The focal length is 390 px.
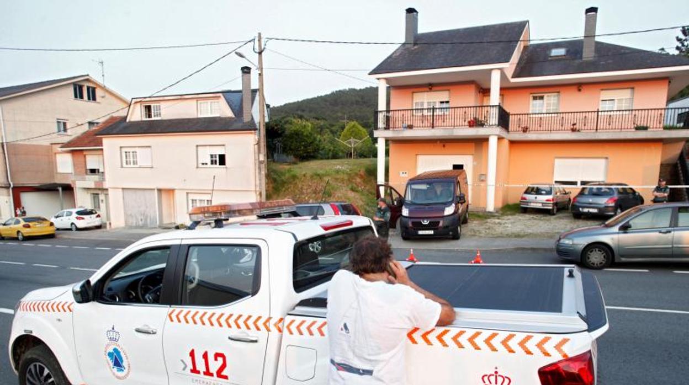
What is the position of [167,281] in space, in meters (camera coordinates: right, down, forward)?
(-1.37, 0.69, 3.00)

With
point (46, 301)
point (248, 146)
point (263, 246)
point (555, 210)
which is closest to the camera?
point (263, 246)

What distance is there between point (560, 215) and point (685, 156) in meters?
9.88

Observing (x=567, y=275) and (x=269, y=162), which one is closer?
(x=567, y=275)

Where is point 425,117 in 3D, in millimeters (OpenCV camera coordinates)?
(4431, -4070, 21109)

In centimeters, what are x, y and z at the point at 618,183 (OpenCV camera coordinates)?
(1200, -38, 1702)

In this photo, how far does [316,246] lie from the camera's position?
2.99 m

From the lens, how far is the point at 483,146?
2000 centimetres

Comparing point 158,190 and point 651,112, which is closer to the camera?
point 651,112

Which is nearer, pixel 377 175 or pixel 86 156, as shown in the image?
pixel 377 175

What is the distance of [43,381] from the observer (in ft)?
11.7

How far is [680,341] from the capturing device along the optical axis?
4785mm

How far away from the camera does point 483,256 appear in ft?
36.4

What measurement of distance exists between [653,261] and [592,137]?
1182cm

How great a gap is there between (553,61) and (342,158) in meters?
21.2

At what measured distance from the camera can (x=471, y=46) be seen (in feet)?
67.3

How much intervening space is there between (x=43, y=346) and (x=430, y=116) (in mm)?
19767

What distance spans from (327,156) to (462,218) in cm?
2257

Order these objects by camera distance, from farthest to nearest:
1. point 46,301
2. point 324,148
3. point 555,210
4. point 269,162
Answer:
point 324,148 → point 269,162 → point 555,210 → point 46,301

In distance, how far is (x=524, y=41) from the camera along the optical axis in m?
20.0

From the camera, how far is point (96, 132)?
30.2 m

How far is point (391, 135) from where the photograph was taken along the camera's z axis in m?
19.7

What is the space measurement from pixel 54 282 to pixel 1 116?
27607 mm
